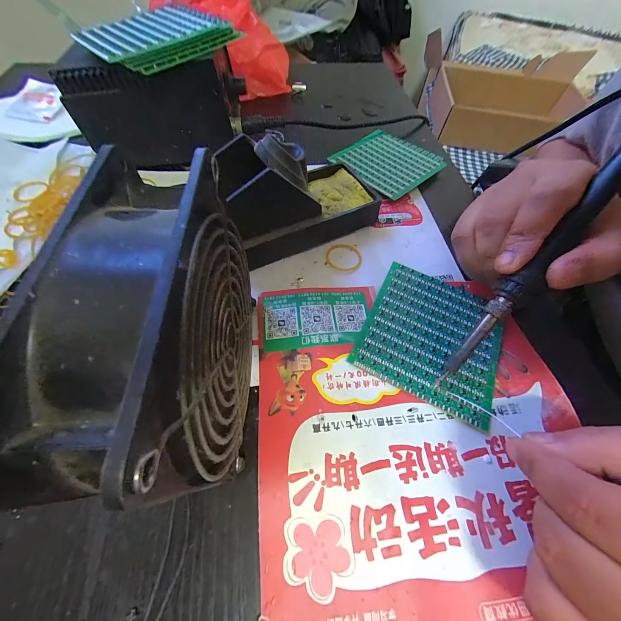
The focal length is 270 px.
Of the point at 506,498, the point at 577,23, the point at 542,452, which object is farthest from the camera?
the point at 577,23

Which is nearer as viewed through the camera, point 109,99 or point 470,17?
point 109,99

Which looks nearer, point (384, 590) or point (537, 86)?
point (384, 590)

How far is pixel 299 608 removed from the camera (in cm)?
12.5

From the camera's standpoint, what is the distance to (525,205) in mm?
149

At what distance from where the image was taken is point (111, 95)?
23.2cm

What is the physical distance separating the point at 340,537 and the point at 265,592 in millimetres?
42

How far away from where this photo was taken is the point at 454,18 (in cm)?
117.4

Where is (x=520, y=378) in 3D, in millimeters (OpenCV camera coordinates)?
(144, 46, 182)

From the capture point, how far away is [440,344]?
7.55 inches

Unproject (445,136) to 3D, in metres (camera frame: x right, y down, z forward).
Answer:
(0.336, -0.435, 0.664)

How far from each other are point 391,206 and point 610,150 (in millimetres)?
198

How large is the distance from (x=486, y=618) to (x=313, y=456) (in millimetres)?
102

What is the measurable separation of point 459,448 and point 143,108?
372 millimetres

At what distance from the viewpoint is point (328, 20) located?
0.966 metres

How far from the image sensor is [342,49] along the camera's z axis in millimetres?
1100

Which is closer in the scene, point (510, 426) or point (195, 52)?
point (510, 426)

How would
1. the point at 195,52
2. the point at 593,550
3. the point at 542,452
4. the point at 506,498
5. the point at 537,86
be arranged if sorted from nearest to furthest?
the point at 593,550
the point at 542,452
the point at 506,498
the point at 195,52
the point at 537,86

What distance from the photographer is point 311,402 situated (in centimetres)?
16.9

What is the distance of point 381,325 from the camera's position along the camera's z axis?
0.646 ft

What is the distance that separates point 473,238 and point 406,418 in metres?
0.127

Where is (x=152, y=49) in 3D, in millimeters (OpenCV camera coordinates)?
(-124, -205, 209)

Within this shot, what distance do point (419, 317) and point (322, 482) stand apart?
130 millimetres
